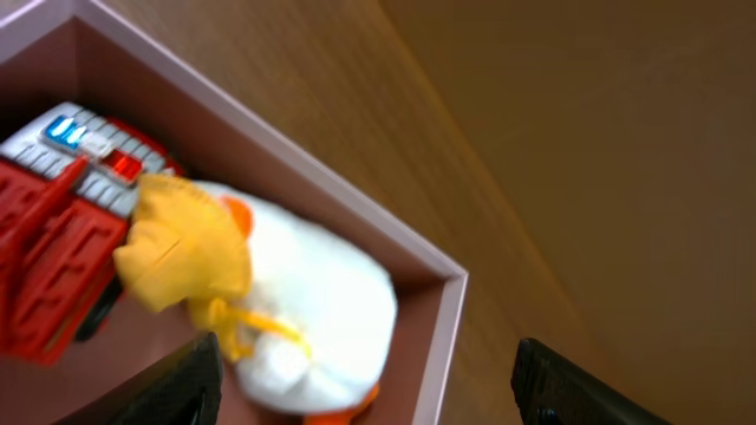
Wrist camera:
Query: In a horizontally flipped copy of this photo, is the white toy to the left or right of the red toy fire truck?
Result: left
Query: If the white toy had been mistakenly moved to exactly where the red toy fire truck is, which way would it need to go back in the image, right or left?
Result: right
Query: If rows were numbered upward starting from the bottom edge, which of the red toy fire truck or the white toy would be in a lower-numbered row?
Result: the white toy
